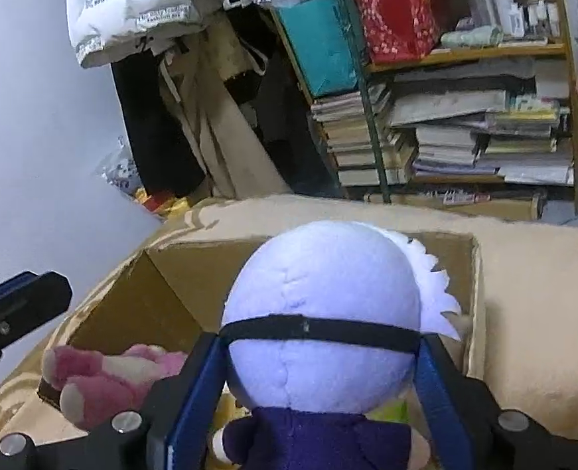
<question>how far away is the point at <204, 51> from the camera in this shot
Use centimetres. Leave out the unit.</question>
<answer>103.9</answer>
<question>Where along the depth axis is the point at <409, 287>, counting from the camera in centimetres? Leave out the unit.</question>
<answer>11.5</answer>
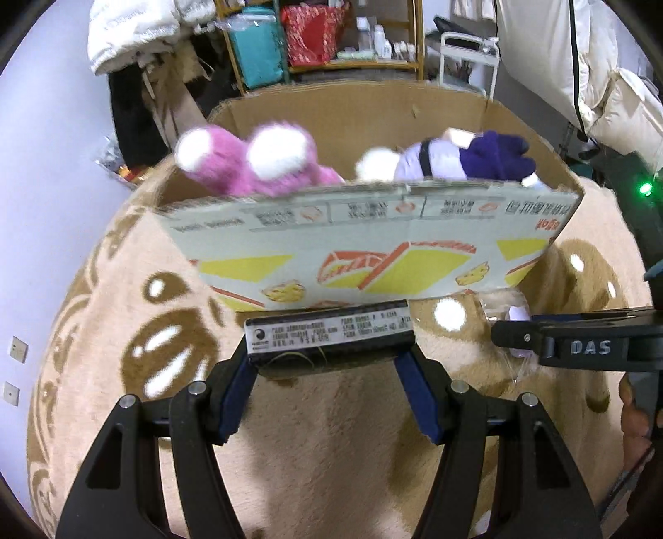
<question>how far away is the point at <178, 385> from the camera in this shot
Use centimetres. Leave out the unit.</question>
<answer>16.1</answer>
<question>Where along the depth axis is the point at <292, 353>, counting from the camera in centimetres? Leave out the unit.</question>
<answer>8.6</answer>
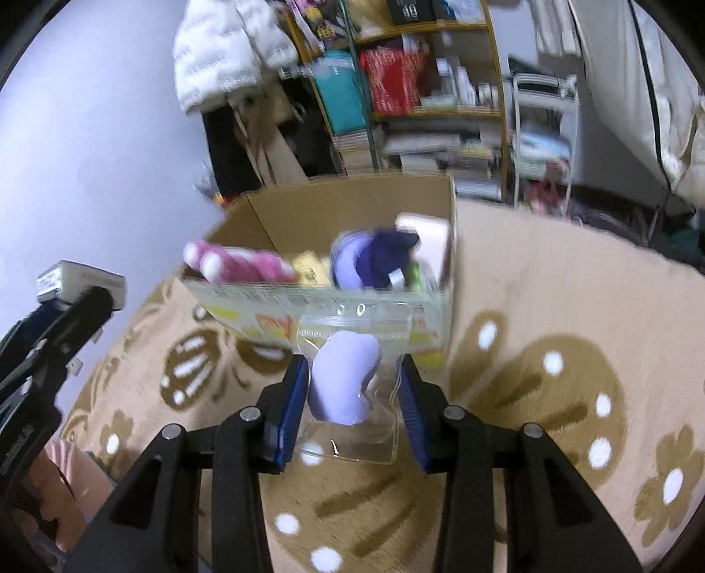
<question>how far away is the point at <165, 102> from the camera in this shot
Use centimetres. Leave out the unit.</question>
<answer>79.6</answer>
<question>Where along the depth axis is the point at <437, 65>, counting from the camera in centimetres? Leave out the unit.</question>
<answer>67.3</answer>
